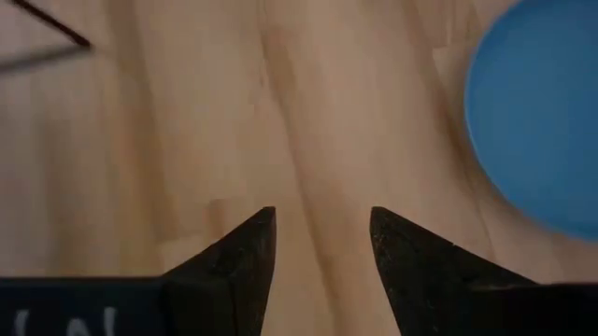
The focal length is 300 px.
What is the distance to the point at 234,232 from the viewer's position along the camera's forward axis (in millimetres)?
84

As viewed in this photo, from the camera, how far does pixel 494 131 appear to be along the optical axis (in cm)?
23.8

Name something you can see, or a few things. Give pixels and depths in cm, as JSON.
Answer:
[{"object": "blue plate", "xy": [542, 121], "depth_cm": 23.9}]

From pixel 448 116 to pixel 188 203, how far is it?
0.760ft

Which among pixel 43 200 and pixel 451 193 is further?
pixel 43 200

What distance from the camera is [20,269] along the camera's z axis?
0.26 metres

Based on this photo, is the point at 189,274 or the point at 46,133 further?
the point at 46,133

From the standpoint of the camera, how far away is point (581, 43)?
24.1 centimetres

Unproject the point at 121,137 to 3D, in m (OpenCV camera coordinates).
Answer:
(-0.162, -0.030, 0.269)

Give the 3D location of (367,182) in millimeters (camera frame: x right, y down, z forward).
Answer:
(55, 9, 250)

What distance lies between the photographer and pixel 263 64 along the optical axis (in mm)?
266

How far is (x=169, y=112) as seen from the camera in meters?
0.27

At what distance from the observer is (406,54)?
0.26 meters

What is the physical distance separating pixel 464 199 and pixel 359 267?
0.10 metres

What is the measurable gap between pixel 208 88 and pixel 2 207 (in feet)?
0.71

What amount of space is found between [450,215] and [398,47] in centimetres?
14.8

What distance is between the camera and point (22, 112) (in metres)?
0.28

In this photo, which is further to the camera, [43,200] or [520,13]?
[43,200]
